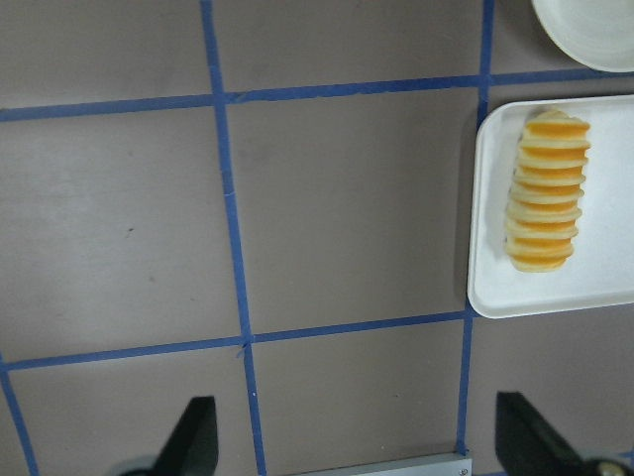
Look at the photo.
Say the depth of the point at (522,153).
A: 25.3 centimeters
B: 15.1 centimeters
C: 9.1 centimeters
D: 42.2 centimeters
D
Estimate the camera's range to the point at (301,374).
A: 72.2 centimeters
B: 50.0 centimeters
B
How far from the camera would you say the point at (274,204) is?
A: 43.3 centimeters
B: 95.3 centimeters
A
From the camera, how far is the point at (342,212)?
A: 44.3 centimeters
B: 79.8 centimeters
A
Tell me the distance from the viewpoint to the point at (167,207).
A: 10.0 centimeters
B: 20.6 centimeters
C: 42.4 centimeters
C
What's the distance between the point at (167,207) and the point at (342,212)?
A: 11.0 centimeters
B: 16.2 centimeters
B
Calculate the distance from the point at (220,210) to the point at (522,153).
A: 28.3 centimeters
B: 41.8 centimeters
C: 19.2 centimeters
A
